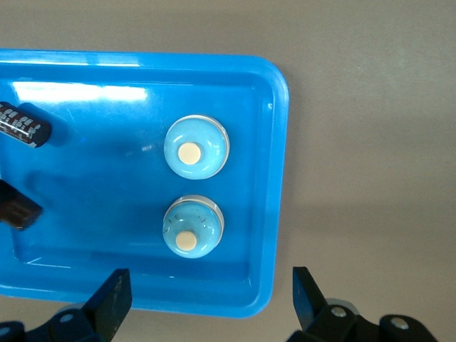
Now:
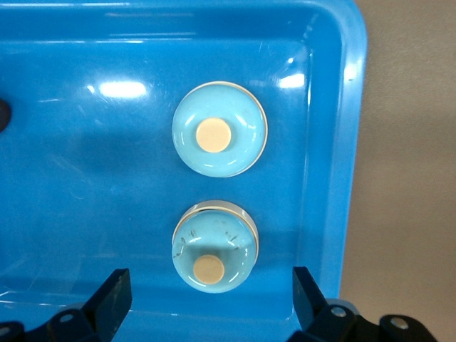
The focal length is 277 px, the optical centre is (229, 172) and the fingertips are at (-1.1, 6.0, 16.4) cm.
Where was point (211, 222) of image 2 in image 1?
[189, 210]
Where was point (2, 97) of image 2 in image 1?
[45, 117]
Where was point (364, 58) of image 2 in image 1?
[287, 105]
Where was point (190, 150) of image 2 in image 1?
[175, 162]
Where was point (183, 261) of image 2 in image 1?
[169, 235]
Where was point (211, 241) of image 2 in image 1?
[188, 222]
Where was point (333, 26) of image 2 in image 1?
[268, 85]
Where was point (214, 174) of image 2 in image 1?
[192, 178]
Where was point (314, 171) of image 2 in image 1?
[259, 175]
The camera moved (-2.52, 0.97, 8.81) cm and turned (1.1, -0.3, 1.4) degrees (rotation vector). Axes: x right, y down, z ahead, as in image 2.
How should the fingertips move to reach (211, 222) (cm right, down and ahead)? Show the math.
Same point in image 1: (189, 210)
Lens distortion: small
With the camera's turn undone = (189, 210) rotated by (-1.1, 0.3, -1.4) degrees = (191, 216)
Disparity in x = 191 − 211 = -20 px
Pixels from centre = 191 − 229 = -38 px
Depth = (focal length × move right − pixels from centre × move ahead) / disparity = (277 × (-2.52) − (-38) × 8.81) / (-20) = (-698.04 − (-334.78)) / (-20) = -363.26 / (-20) = 18.2 cm
Right of the camera = (x − centre x) × depth / focal length = (211 − 229) × 18.2 / 277 = -1.2 cm
Down from the camera = (y − centre y) × depth / focal length = (222 − 172) × 18.2 / 277 = 3.3 cm
From the fingertips = (right, down, depth) − fingertips = (-1.2, 3.3, 18.2) − (-1.1, 6.0, 16.4) = (-0.1, -2.7, 1.8) cm
Between the fingers? no
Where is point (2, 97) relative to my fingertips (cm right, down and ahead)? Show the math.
Same point in image 1: (45, 117)
Lens distortion: small
With the camera's turn undone = (45, 117) rotated by (-1.1, 0.3, -1.4) degrees = (46, 127)
Disparity in x = 46 − 2 = 44 px
Pixels from centre = 46 − 229 = -183 px
Depth = (focal length × move right − pixels from centre × move ahead) / disparity = (277 × (-2.52) − (-183) × 8.81) / 44 = (-698.04 − (-1612.23)) / 44 = 914.19 / 44 = 20.8 cm
Right of the camera ≈ -17.3 cm
Down from the camera ≈ -5.7 cm
From the fingertips = (right, down, depth) − fingertips = (-17.3, -5.7, 20.8) − (-1.1, 6.0, 16.4) = (-16.2, -11.7, 4.4) cm
Between the fingers? no
